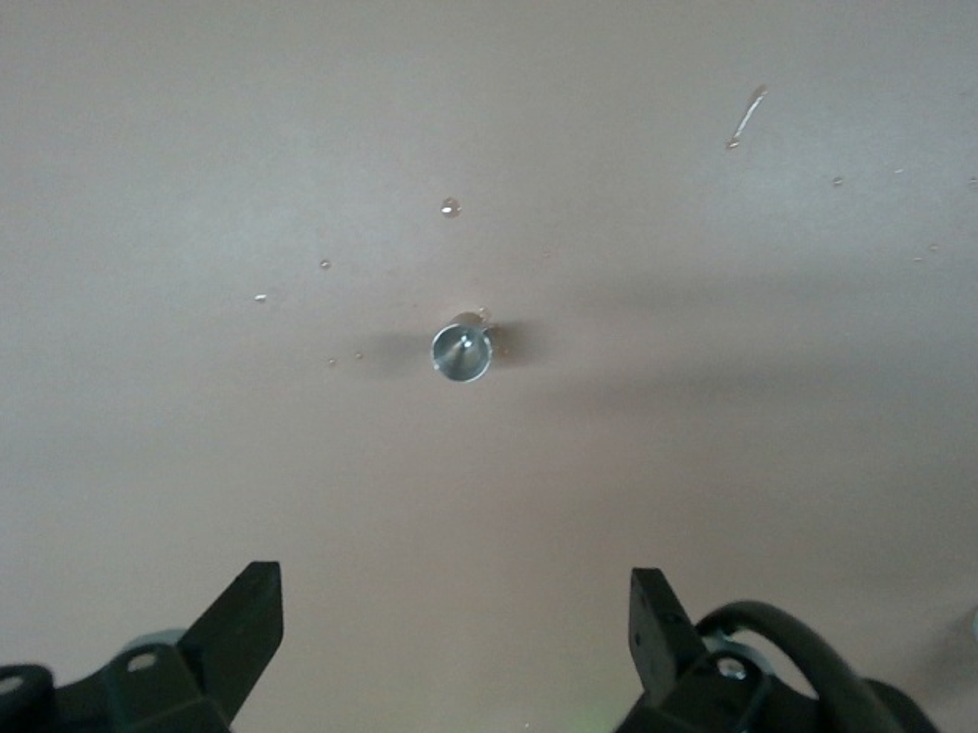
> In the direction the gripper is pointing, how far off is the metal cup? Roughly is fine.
Roughly 33 cm
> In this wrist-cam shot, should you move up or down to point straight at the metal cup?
Up
